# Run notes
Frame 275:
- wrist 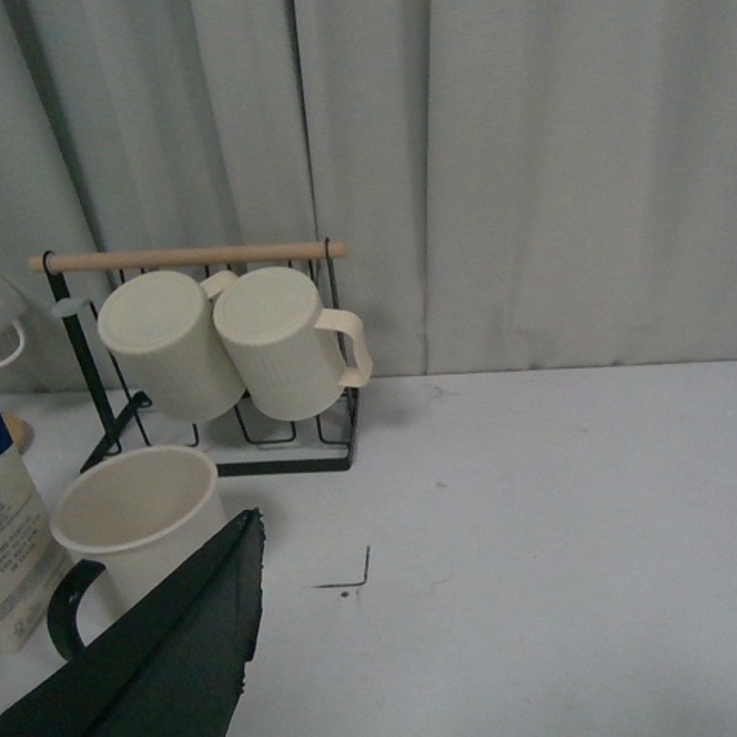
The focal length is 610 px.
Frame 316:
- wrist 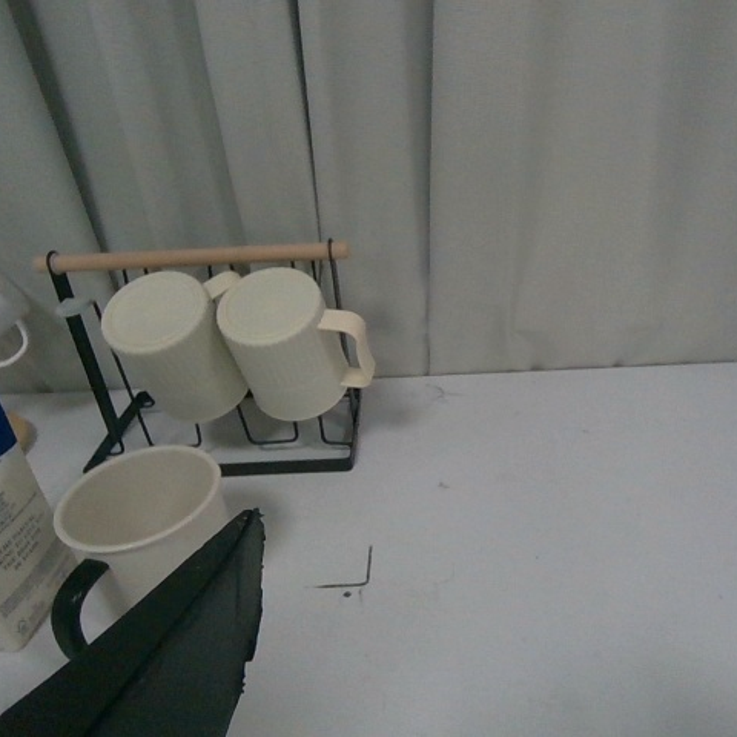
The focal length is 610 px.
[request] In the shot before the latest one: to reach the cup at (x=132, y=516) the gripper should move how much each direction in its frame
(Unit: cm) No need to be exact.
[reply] left by 21 cm; down by 22 cm; forward by 23 cm
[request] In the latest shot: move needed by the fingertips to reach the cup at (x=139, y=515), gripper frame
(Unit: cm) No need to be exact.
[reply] left by 21 cm; down by 22 cm; forward by 23 cm
